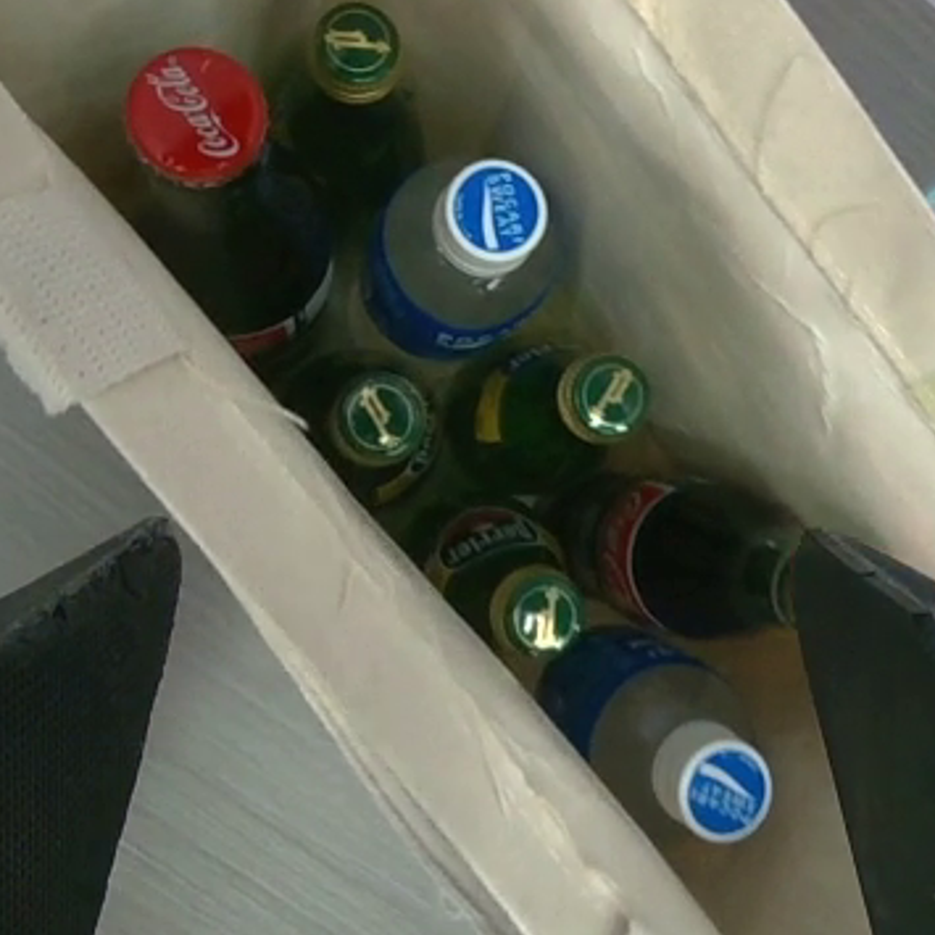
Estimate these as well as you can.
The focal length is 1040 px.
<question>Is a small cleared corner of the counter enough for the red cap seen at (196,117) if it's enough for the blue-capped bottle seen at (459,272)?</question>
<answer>yes</answer>
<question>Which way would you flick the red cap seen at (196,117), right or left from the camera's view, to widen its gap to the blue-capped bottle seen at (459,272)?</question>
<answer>left</answer>
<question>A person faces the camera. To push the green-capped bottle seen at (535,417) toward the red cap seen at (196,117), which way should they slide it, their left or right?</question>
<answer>right</answer>
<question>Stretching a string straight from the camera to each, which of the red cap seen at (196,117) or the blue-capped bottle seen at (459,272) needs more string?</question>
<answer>the blue-capped bottle</answer>
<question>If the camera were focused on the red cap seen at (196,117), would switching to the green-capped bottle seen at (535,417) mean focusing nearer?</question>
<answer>no</answer>
